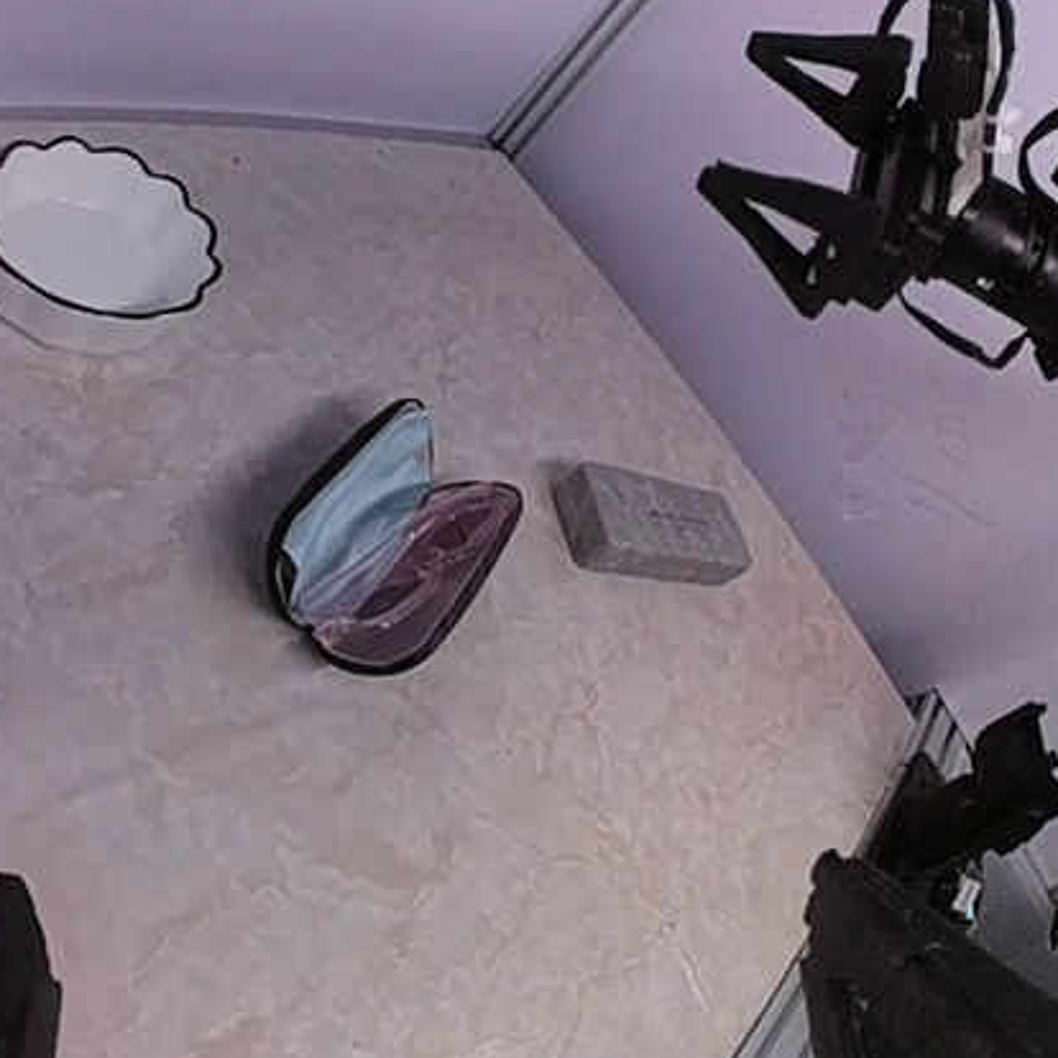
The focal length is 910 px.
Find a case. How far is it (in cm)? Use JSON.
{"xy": [382, 555], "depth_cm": 44.2}
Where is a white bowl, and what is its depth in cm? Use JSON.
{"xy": [93, 249], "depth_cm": 47.6}
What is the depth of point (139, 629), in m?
0.376
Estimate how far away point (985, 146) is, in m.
0.286
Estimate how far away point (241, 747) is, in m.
0.371
